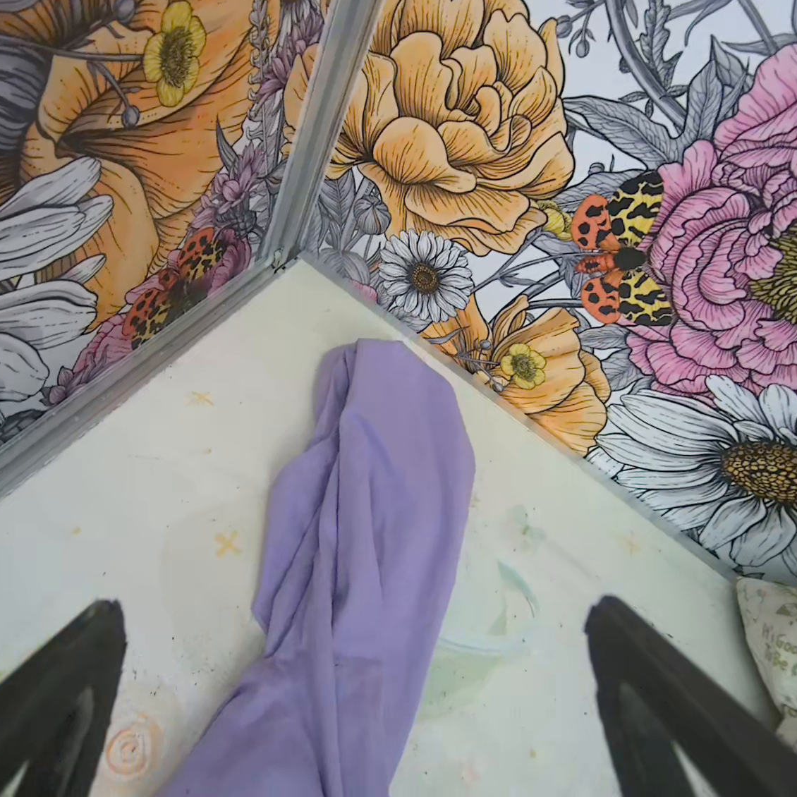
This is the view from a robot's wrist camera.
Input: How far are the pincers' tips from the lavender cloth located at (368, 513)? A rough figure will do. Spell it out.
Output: thirty-two centimetres
